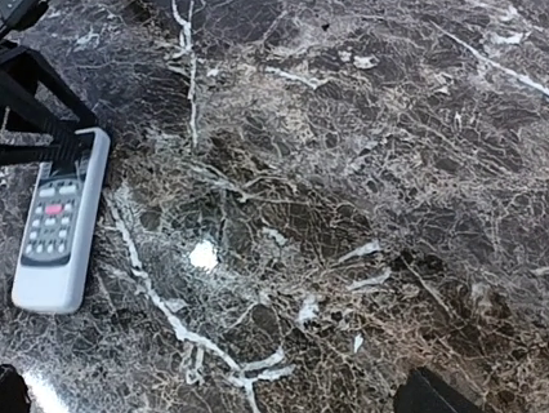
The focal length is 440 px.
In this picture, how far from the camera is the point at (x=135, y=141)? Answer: 30.0 cm.
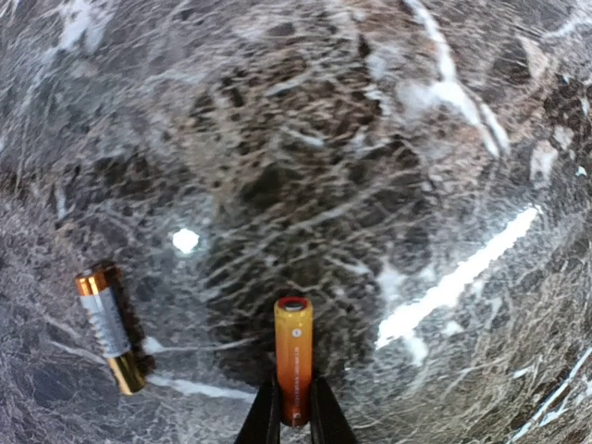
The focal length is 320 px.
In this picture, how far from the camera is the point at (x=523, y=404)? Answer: 9.8 cm.
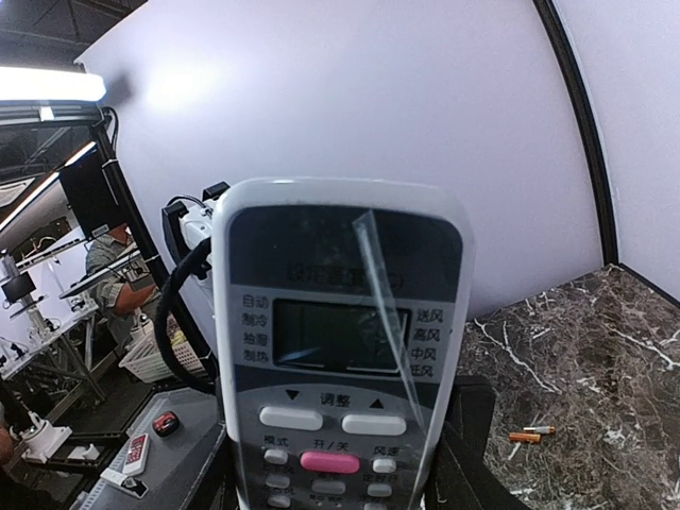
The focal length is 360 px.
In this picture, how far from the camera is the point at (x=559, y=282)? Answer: 71.2 cm.
